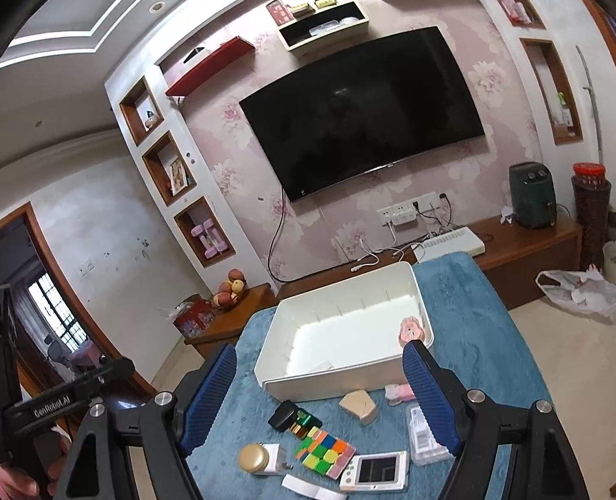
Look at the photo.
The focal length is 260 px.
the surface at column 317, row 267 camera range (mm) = 1552
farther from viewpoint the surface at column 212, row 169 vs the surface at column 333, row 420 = surface at column 212, row 169
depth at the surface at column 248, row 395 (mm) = 487
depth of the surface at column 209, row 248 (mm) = 1567
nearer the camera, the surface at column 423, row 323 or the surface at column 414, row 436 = surface at column 414, row 436
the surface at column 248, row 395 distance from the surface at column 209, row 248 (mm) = 1231
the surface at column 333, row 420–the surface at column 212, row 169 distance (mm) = 1412
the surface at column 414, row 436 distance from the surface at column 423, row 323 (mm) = 230
